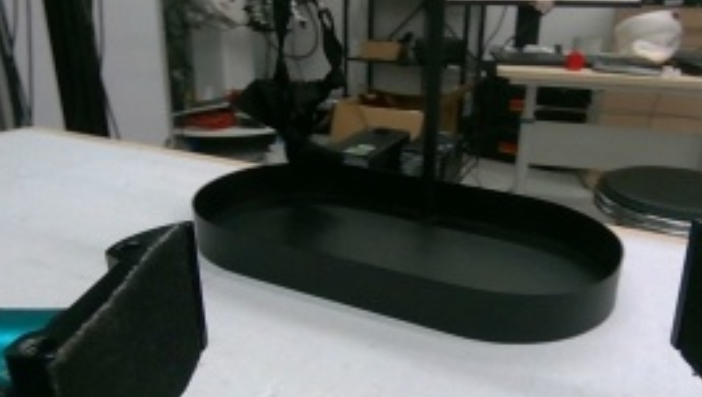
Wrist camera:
Operator: How far off is the spot at pixel (245,6) from whoever took this picture (m)? Leave out the unit.
Robot: 3.14
Operator: Where in the image do you see the tray, and how far from the camera (in m)?
Robot: (400,295), 0.31 meters
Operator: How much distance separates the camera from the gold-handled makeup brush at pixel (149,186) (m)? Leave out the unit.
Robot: Not in view.
Operator: Guess how far the spot at pixel (185,219) is from the lens. Measure in m. Leave out the unit.
Robot: 0.46
